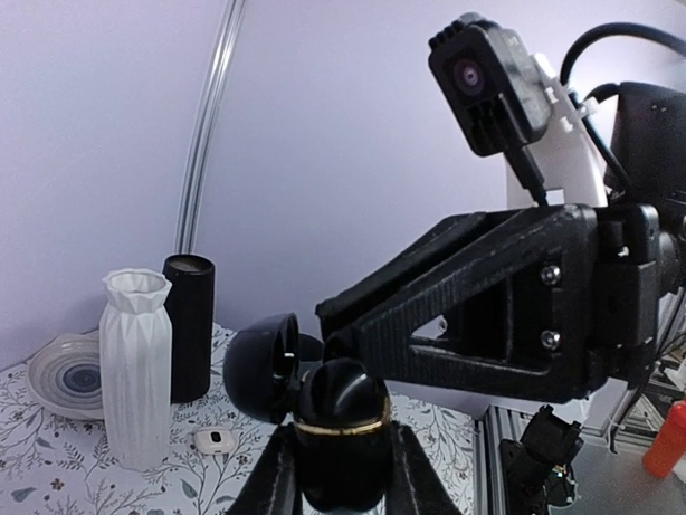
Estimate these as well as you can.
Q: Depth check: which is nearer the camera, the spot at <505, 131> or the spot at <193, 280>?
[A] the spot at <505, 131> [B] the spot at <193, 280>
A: [A] the spot at <505, 131>
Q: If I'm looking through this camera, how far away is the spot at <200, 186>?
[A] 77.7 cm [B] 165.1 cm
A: [A] 77.7 cm
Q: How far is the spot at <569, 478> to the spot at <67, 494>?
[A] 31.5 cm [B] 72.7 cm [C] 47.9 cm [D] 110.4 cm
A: [B] 72.7 cm
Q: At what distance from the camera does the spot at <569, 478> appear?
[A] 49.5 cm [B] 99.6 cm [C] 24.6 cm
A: [A] 49.5 cm
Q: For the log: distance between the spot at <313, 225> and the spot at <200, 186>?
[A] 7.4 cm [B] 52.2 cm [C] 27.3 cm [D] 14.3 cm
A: [C] 27.3 cm
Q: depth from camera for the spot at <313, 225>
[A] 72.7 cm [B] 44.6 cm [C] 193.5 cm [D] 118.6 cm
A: [A] 72.7 cm
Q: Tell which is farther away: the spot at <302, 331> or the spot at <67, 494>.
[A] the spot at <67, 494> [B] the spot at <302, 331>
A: [B] the spot at <302, 331>
